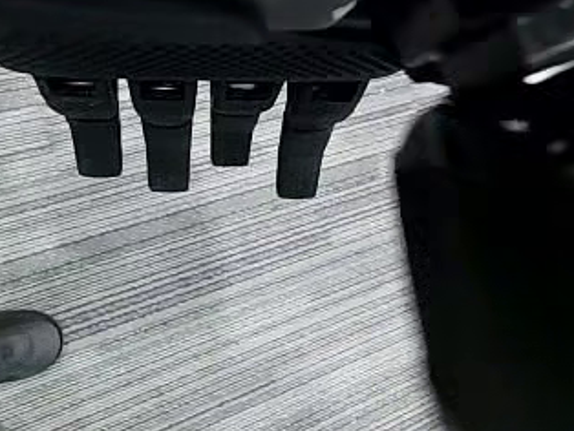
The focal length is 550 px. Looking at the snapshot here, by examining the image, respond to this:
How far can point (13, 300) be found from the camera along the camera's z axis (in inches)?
20.84

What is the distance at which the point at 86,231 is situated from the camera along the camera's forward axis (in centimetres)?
55.9

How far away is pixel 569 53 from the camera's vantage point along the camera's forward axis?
68mm

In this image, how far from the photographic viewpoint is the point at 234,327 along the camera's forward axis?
24.89 inches

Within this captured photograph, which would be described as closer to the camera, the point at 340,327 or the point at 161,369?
the point at 161,369

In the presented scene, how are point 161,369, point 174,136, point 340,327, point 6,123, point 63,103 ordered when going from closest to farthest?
point 63,103
point 174,136
point 6,123
point 161,369
point 340,327

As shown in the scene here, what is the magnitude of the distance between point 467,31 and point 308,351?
63.0 cm

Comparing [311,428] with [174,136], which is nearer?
[174,136]

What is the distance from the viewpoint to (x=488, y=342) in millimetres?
84

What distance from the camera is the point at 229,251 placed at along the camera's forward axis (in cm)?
63.1

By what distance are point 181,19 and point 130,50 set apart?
14 mm

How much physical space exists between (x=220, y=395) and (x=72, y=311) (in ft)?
0.624

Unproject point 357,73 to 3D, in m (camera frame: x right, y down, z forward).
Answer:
(0.011, -0.022, 0.087)

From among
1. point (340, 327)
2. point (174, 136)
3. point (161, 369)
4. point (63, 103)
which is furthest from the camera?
point (340, 327)

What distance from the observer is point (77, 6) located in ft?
0.207

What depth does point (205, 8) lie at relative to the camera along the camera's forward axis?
0.213 feet

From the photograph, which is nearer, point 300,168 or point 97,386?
point 300,168

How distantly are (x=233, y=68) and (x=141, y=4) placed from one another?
2.4 centimetres

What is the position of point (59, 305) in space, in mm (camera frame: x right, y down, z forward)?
(-231, 92, 548)

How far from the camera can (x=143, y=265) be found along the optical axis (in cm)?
58.9

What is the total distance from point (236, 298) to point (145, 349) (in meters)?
0.115

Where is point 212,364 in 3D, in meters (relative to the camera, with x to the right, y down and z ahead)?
(-0.083, 0.165, 0.621)
